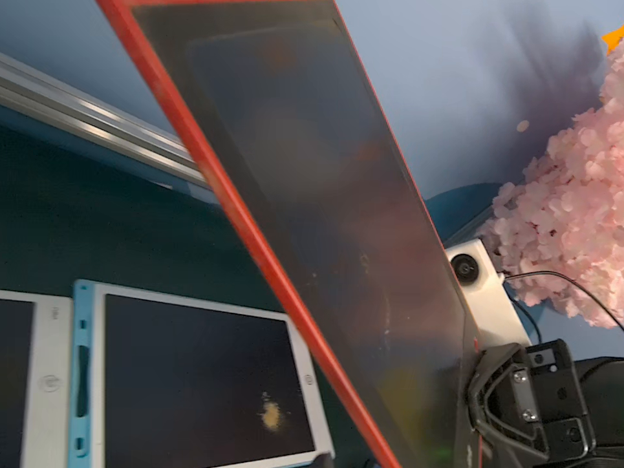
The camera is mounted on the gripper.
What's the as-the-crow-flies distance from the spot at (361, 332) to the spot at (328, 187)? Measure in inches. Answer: Taking depth into account, the spot at (361, 332) and the spot at (328, 187) are 1.7 inches apart.
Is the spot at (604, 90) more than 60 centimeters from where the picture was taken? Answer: no
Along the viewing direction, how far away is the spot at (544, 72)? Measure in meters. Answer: The spot at (544, 72) appears at a camera distance of 0.566 meters.
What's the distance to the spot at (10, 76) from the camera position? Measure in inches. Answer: The range from the camera to the spot at (10, 76) is 17.2 inches.
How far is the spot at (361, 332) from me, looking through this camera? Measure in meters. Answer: Seen from the camera, the spot at (361, 332) lies at a depth of 0.137 meters.
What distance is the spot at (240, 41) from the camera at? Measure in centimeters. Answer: The estimated depth of the spot at (240, 41) from the camera is 12.0 centimeters.
